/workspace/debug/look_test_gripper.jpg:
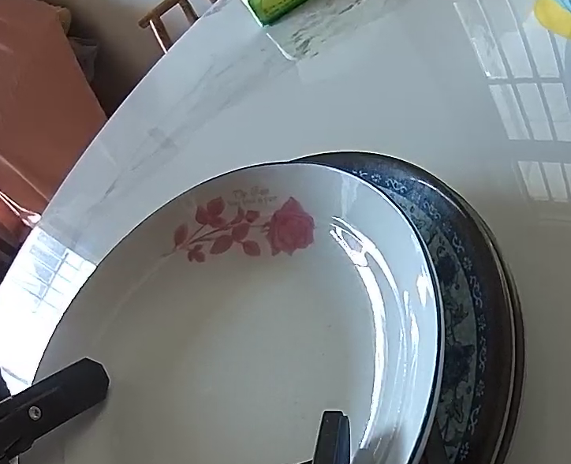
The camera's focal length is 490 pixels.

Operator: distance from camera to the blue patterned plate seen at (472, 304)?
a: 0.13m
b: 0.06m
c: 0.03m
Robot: a: 0.13m
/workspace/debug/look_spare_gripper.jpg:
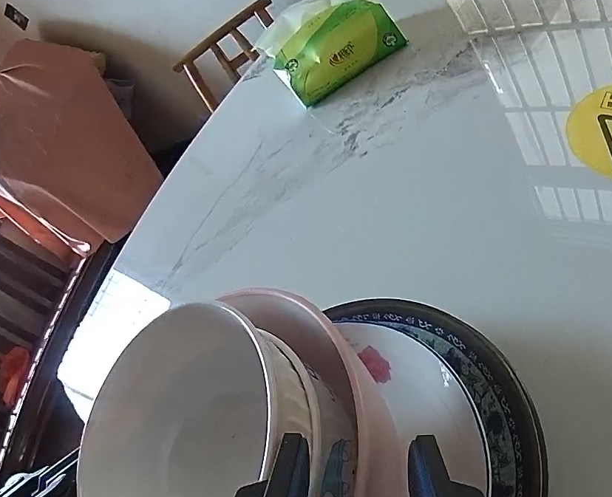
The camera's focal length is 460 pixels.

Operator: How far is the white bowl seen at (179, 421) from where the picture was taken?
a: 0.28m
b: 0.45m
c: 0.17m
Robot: c: 0.17m
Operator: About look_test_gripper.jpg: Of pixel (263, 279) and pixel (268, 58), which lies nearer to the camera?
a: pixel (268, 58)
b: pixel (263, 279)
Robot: b: pixel (263, 279)
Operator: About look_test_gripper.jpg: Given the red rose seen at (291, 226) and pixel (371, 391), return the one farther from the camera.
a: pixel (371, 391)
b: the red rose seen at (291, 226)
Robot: b: the red rose seen at (291, 226)
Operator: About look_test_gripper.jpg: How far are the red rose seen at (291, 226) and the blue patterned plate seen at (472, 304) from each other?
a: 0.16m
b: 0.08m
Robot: b: 0.08m
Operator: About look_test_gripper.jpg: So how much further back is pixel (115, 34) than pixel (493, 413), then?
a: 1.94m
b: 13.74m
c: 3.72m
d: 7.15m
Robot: a: 1.94m
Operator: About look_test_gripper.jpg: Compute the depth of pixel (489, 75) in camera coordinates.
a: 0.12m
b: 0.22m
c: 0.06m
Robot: b: 0.22m
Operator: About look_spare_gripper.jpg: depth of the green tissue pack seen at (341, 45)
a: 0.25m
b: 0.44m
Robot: b: 0.44m
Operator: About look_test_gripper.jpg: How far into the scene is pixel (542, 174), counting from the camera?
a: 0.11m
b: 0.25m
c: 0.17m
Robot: c: 0.17m
